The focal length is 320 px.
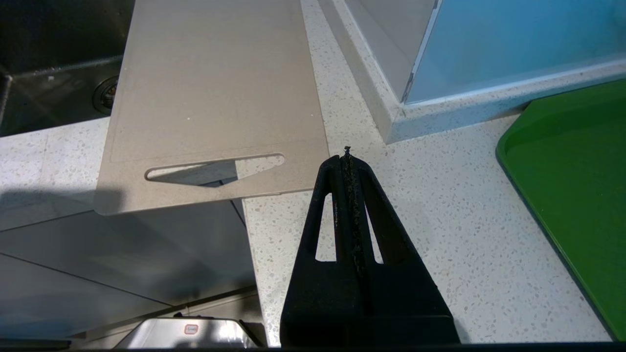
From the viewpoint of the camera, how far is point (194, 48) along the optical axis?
0.437 m

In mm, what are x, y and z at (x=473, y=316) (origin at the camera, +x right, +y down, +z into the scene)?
(138, 121, 273)

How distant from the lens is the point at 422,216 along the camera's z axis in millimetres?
322

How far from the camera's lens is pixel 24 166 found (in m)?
0.352

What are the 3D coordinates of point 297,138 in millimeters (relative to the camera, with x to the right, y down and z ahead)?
(-21, -46, 372)

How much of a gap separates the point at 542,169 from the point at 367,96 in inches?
8.40

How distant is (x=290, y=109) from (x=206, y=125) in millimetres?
104

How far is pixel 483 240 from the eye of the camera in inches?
12.15

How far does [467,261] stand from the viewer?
29.8cm

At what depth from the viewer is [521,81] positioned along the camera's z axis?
343mm

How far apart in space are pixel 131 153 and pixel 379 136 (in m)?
0.290

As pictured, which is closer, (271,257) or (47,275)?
(271,257)

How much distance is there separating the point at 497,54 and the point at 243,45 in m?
0.320

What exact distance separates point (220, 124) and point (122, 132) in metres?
0.116

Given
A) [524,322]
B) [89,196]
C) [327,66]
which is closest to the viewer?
[524,322]

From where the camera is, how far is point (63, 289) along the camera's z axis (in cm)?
56.8

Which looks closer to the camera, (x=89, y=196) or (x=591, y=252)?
(x=591, y=252)

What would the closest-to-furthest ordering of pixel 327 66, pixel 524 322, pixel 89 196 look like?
1. pixel 524 322
2. pixel 89 196
3. pixel 327 66

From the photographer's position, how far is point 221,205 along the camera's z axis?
0.393m

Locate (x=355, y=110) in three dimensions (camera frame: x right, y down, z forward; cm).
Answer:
(5.1, -8.5, 39.7)

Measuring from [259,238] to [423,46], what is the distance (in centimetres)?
22.9

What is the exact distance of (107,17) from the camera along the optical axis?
0.629 meters
